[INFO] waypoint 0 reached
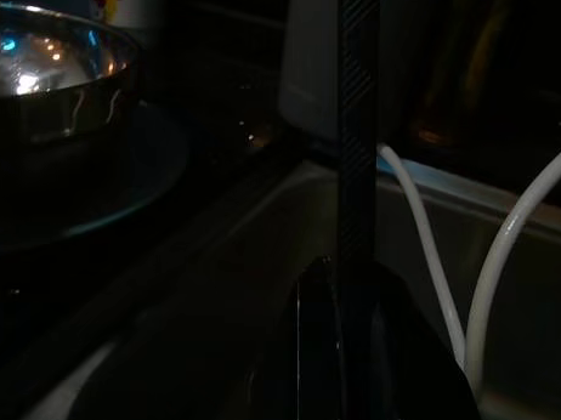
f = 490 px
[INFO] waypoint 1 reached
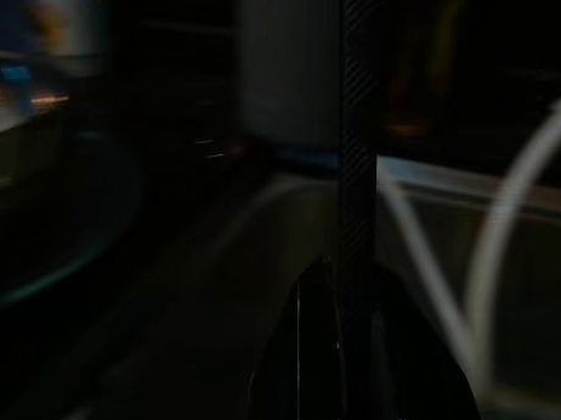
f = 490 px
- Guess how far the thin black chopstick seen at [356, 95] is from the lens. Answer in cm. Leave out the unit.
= 7
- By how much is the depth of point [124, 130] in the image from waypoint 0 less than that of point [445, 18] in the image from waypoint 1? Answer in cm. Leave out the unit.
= 12
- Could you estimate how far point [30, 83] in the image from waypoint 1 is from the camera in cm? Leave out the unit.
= 24
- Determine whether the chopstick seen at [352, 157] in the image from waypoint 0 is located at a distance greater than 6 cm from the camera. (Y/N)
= Y
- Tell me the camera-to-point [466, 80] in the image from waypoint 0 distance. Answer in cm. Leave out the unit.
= 41
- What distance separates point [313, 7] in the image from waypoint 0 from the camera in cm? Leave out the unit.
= 37
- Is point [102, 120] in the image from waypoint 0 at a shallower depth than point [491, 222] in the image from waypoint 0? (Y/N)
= Y
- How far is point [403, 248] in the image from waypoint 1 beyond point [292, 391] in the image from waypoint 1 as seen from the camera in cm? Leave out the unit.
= 33
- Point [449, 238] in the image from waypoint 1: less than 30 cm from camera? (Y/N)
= N
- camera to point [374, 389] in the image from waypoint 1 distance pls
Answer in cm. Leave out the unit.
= 7
